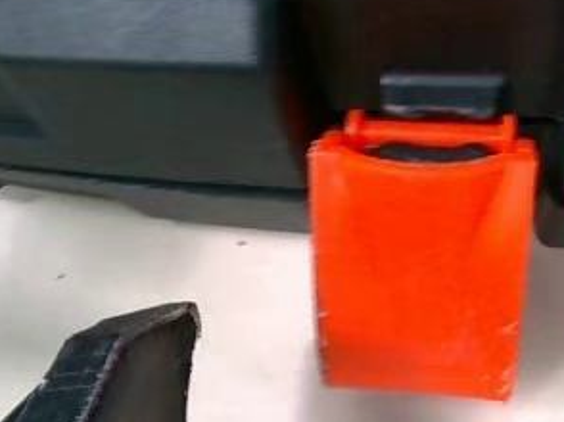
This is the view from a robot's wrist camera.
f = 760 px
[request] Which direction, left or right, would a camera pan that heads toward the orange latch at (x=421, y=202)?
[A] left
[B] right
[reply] B
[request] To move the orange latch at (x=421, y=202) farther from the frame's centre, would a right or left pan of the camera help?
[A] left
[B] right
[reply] A
